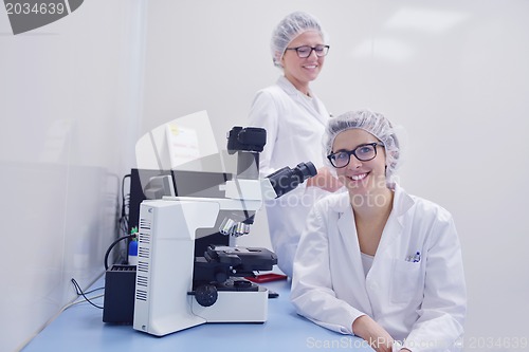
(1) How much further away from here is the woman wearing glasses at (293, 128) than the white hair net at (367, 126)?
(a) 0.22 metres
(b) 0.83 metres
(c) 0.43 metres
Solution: c
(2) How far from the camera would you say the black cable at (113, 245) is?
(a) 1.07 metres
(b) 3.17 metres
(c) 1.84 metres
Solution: c
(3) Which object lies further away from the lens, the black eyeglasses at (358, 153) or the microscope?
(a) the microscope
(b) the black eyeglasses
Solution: b
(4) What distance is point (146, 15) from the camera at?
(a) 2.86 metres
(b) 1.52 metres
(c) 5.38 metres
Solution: a
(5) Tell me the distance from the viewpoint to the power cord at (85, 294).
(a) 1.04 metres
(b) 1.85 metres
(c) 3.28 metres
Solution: b
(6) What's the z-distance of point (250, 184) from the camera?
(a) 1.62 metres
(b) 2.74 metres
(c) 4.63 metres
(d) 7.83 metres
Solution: a
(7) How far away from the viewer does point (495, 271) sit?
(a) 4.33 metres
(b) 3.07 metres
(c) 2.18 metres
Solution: b
